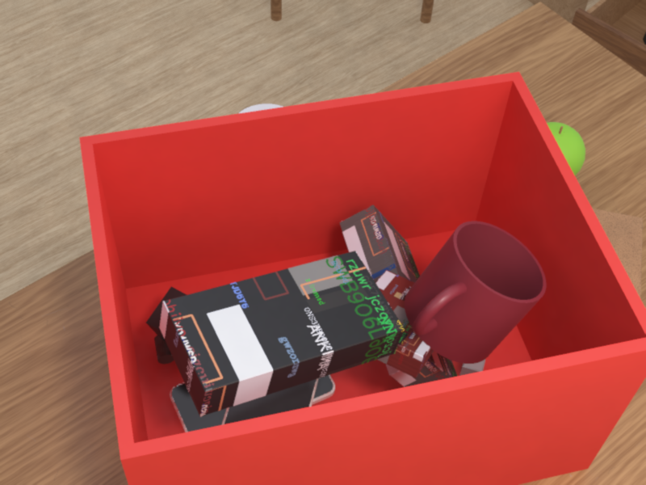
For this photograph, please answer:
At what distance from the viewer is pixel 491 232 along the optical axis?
80.6 cm

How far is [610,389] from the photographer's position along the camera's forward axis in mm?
738

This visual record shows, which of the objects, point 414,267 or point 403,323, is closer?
point 403,323

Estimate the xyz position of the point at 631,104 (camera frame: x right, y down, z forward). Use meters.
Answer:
(0.380, -0.170, 1.167)

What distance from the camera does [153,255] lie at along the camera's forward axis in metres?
0.939

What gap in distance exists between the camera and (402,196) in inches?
37.91

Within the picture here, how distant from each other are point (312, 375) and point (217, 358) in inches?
3.24

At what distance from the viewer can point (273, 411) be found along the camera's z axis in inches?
34.57

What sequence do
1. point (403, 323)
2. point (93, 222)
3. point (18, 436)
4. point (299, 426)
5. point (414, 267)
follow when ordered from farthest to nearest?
point (414, 267) → point (18, 436) → point (403, 323) → point (93, 222) → point (299, 426)

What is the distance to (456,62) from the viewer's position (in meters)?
1.201

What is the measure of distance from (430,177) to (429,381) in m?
0.210

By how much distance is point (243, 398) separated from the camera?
28.10 inches

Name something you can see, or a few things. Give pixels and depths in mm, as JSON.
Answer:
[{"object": "cap", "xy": [162, 351], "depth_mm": 911}, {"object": "box", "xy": [278, 331], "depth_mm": 725}]

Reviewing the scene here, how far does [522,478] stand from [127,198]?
439 millimetres

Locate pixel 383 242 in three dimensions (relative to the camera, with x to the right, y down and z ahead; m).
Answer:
(0.058, 0.000, 0.904)

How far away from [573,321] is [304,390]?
10.06 inches

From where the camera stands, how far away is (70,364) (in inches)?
36.20

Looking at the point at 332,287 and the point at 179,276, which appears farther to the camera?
the point at 179,276
